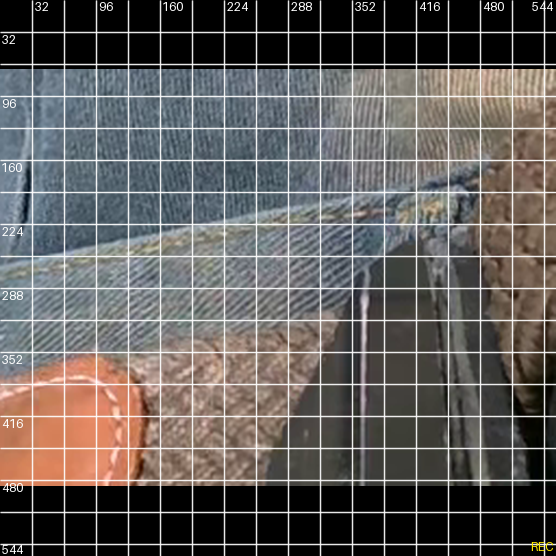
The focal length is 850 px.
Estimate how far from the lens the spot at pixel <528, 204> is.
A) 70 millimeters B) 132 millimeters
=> A)
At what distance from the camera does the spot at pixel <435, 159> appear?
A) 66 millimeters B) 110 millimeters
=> B)
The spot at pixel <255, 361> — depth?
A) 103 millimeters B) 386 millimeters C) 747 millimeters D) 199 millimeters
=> A)
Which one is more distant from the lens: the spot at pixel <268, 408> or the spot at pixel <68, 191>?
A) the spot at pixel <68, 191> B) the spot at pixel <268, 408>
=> A)
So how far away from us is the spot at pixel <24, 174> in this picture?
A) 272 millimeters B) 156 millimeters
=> B)
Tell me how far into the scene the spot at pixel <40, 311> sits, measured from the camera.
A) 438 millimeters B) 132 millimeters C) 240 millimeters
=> B)
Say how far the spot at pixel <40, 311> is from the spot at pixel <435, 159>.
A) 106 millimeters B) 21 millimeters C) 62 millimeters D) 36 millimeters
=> C)
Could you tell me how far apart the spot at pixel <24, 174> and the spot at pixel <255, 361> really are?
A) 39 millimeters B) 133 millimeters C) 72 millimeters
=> C)
